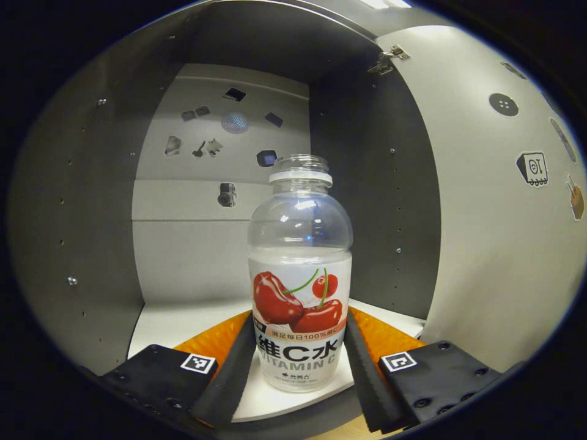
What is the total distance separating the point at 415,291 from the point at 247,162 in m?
0.38

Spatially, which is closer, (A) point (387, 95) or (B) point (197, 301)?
(A) point (387, 95)

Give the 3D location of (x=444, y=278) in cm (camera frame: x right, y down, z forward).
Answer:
(17.6, 7.7, 16.8)

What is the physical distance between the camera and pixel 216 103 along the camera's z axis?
32.4 centimetres

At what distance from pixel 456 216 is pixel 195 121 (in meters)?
0.45

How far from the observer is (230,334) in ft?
0.32

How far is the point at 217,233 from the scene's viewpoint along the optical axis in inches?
12.89

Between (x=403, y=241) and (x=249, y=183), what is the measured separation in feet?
0.94

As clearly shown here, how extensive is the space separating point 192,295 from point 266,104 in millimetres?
489

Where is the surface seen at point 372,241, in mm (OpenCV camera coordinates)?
(123, 38, 283)

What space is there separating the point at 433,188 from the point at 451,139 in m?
0.07

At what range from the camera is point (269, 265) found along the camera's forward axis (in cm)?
9.5

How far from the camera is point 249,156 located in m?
0.36

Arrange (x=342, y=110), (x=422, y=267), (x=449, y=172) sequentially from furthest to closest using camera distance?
(x=342, y=110) → (x=422, y=267) → (x=449, y=172)

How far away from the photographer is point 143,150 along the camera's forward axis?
10.10 inches

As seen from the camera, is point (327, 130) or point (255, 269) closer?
point (255, 269)

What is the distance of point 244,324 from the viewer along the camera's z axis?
4.44 inches

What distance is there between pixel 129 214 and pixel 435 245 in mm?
440

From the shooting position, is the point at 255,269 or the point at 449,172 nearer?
the point at 255,269

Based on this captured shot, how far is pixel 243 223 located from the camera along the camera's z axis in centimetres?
34.9

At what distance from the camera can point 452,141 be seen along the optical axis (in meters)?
0.15

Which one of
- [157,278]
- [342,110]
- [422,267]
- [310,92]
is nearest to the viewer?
[422,267]

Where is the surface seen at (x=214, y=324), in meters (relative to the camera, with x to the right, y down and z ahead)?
(-0.113, 0.170, 0.226)
